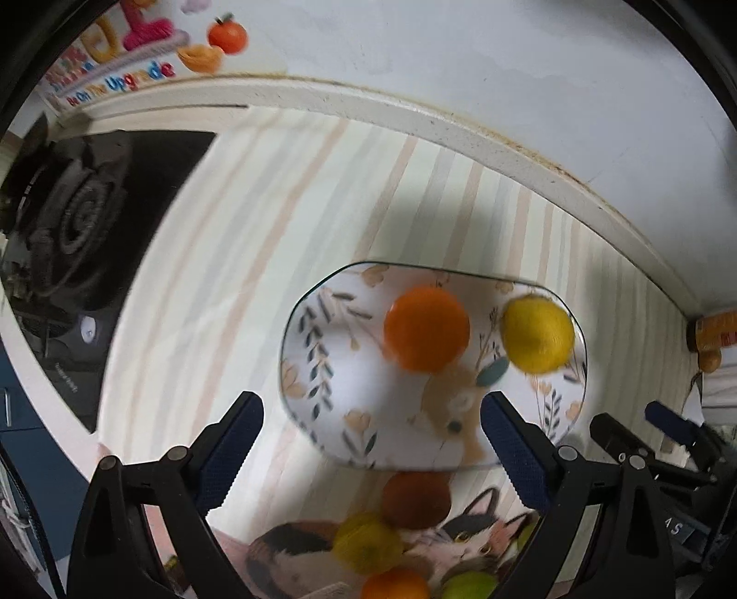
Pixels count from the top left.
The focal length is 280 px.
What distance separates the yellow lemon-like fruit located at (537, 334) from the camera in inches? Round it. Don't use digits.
Seven inches.

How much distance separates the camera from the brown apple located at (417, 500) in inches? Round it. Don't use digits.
Seven inches.

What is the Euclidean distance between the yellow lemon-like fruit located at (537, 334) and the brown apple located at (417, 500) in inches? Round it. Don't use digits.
Six inches.

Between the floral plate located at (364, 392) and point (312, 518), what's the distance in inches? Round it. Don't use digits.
Five inches.

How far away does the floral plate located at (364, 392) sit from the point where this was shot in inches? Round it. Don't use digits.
Nine inches.

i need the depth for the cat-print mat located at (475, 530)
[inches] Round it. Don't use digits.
Eight inches.

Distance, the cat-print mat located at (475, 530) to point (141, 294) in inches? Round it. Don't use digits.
Sixteen inches.

